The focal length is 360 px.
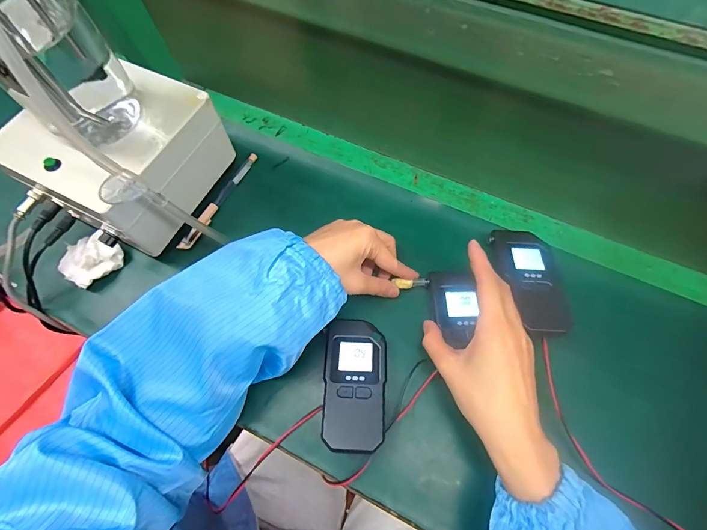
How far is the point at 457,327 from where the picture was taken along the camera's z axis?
1.150 feet

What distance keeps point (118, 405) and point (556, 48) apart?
68.2 cm

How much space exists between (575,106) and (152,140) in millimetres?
555

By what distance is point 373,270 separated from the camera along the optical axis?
0.395 metres

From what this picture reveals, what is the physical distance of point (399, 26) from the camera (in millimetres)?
573

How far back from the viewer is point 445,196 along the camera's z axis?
435 millimetres

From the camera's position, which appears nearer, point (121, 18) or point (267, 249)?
point (267, 249)

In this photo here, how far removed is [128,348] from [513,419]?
32.8 cm

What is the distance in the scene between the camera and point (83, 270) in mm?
389

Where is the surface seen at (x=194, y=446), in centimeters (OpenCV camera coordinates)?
(-13.5, 15.4, 30.6)

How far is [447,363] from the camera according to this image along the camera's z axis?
0.307 metres

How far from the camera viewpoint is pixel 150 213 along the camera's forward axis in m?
0.357

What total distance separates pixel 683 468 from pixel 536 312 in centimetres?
22.2

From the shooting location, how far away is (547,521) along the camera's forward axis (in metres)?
0.243

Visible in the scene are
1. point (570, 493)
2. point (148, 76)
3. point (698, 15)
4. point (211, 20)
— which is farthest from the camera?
point (211, 20)

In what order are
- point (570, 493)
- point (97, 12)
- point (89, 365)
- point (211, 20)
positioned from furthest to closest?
point (211, 20) → point (97, 12) → point (89, 365) → point (570, 493)

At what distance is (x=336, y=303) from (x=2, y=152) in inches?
14.36

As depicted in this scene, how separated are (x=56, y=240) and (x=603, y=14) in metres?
0.784

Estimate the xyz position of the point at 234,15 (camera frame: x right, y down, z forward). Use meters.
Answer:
(-0.270, -0.564, 0.818)

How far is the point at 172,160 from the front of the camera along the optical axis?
35.5 centimetres

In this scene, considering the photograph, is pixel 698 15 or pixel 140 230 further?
pixel 698 15

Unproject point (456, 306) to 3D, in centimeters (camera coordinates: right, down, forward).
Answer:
(10.2, 4.2, 36.1)

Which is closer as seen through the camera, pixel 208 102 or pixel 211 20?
pixel 208 102
